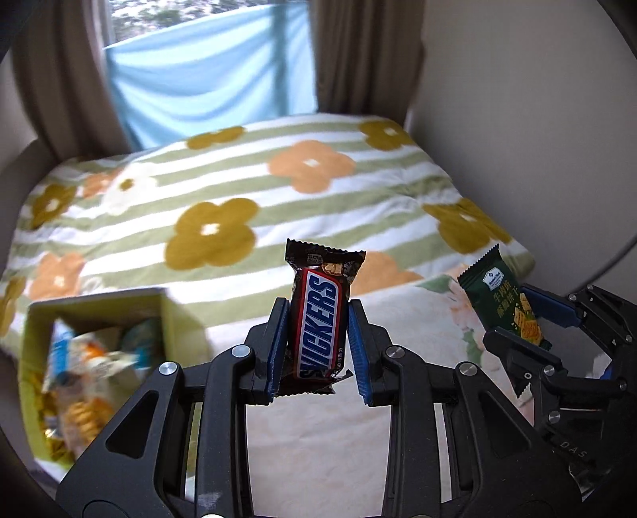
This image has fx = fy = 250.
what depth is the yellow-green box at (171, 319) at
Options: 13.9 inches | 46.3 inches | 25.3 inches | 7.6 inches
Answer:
7.6 inches
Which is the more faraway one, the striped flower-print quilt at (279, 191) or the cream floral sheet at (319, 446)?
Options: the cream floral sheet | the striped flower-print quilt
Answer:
the striped flower-print quilt
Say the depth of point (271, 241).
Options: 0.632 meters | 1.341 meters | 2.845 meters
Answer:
0.632 meters
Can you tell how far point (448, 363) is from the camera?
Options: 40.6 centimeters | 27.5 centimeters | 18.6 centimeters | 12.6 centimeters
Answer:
27.5 centimeters
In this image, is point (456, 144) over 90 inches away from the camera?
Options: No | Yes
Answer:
No
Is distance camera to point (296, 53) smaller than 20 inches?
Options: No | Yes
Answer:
No
